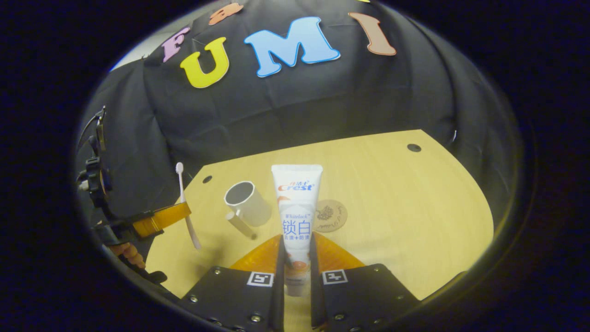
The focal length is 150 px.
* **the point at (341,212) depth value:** 28.9 cm.
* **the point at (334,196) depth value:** 33.9 cm.
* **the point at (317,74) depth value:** 46.6 cm.
